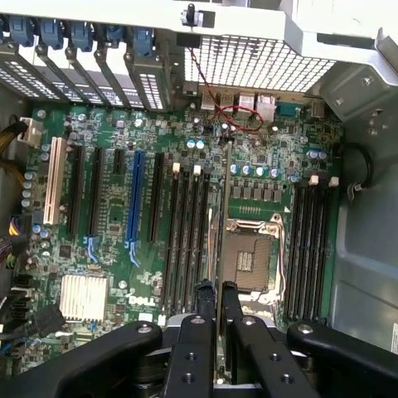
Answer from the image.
[request] Tell me the distance from the viewpoint to the CPU socket at (253, 248). Use centimeters.
[reply] Approx. 33.1 cm
[request] Tell me the distance from the viewpoint to the point at (198, 205). Use centimeters.
[reply] Approx. 32.8 cm
[request] Tell me the distance from the viewpoint to the point at (352, 365). Use centimeters.
[reply] Approx. 8.8 cm
[request] Tell me the distance from the viewpoint to the point at (342, 310). Use centimeters.
[reply] Approx. 30.9 cm
